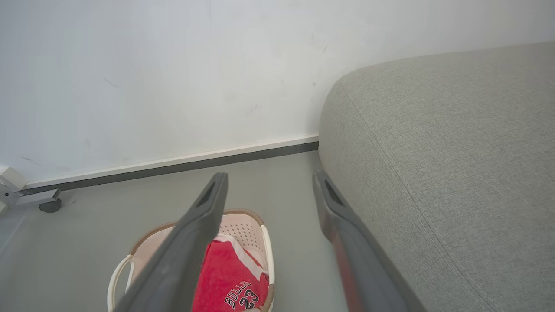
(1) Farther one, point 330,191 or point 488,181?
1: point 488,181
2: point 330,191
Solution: 1
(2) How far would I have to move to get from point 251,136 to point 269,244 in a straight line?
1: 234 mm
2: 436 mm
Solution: 2
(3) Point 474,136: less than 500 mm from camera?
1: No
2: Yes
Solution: 2
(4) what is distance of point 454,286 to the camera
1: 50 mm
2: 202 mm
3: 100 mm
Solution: 2
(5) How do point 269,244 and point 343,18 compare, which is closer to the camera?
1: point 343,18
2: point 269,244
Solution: 2
